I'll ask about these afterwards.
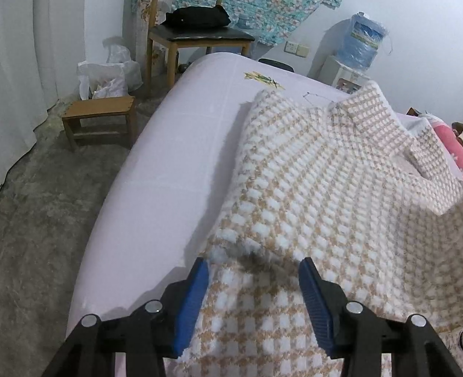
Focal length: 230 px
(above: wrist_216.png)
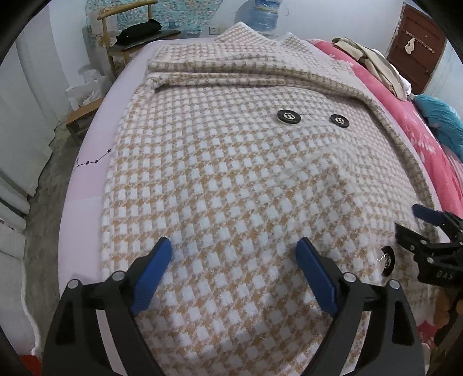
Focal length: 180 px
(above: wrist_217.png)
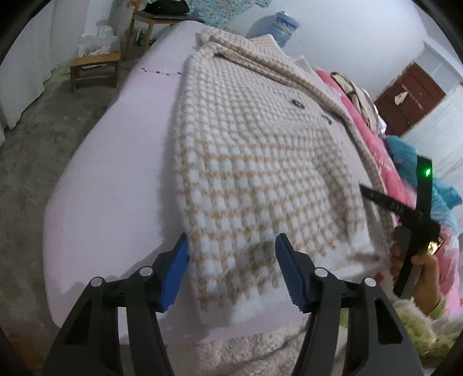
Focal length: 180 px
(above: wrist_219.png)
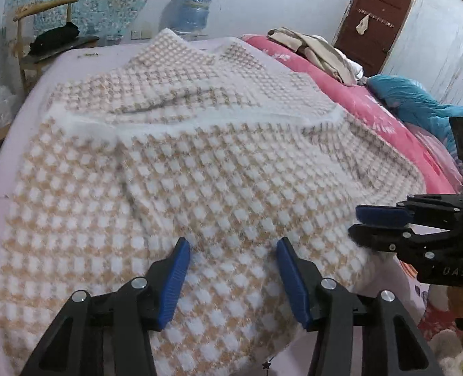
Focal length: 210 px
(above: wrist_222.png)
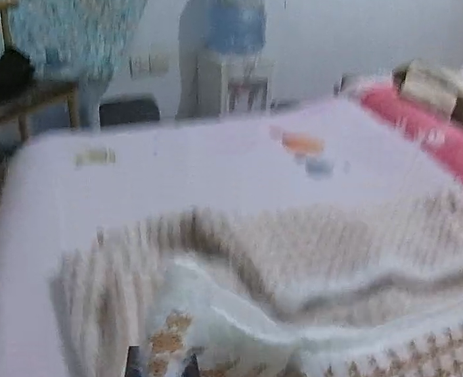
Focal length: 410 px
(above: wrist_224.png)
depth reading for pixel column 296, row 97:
2.007 metres
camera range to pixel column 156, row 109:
1.505 metres
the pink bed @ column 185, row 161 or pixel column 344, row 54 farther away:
pixel column 344, row 54
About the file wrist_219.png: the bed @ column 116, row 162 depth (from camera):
0.109 metres
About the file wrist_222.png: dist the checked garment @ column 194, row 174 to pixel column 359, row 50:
2.934 metres
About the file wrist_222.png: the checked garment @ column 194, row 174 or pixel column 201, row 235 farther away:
the checked garment @ column 194, row 174
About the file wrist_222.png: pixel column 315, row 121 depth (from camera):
0.216 metres
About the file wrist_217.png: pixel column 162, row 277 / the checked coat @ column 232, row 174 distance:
0.083 metres
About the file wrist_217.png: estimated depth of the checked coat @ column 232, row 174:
0.126 metres
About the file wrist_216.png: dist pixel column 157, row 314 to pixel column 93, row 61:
1.377 metres
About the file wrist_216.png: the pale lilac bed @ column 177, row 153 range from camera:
0.188 metres
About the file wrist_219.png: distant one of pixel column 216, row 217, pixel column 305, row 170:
pixel column 305, row 170
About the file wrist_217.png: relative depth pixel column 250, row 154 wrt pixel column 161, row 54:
-0.089 metres
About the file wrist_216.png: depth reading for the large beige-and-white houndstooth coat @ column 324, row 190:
0.163 metres
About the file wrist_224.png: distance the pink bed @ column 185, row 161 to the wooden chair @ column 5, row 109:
0.673 metres
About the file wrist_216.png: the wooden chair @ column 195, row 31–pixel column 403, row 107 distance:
1.595 metres
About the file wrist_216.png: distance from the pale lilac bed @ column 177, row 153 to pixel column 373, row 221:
0.173 metres
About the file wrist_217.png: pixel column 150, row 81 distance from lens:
0.173 metres
